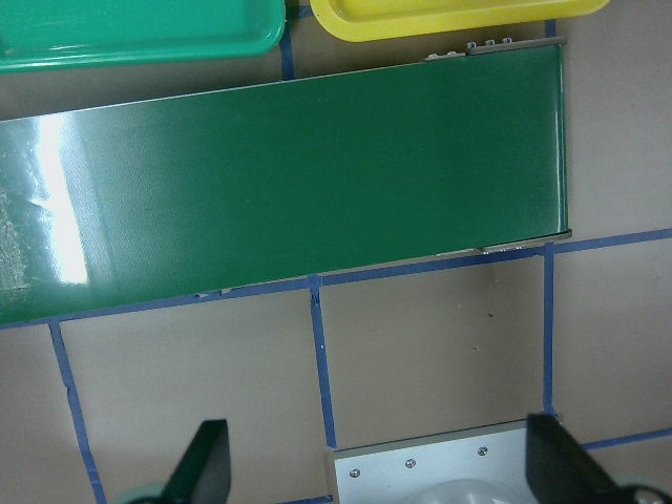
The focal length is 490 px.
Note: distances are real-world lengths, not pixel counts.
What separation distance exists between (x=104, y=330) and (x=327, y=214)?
245 mm

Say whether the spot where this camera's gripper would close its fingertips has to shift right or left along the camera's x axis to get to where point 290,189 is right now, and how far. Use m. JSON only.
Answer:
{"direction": "left", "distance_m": 0.049}

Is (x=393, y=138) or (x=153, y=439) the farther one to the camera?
(x=153, y=439)

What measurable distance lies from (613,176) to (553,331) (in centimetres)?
16.5

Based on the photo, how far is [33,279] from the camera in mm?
371

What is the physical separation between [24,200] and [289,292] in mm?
227

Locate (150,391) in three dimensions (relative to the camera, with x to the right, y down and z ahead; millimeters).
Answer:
(-183, 136, 476)

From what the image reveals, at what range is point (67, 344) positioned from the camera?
0.456 metres

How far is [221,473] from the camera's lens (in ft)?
0.448

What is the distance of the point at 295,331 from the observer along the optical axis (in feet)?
1.565

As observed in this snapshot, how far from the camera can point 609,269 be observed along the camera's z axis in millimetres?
498

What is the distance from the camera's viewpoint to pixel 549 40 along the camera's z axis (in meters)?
0.369

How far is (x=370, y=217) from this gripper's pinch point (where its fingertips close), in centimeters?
24.2

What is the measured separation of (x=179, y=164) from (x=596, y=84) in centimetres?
37.9

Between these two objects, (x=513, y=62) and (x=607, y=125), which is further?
(x=607, y=125)

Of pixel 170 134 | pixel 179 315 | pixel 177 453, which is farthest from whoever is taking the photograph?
pixel 177 453

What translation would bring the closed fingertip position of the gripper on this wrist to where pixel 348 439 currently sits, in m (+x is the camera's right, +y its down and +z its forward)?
(-0.001, 0.139, 0.353)

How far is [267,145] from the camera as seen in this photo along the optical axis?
1.202 feet

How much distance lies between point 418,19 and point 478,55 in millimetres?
63

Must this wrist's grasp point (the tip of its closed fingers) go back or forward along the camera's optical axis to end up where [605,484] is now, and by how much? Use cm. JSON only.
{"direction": "back", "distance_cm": 5.0}

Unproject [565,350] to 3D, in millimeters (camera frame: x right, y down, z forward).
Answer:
(240, 103, 515)

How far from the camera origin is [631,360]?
527 mm

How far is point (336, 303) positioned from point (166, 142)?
0.705ft

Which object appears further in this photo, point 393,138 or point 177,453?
point 177,453

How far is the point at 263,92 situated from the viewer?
1.173 feet

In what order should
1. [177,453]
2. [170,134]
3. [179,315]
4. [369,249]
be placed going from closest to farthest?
[170,134], [369,249], [179,315], [177,453]

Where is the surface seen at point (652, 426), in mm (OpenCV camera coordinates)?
(358, 199, 552)
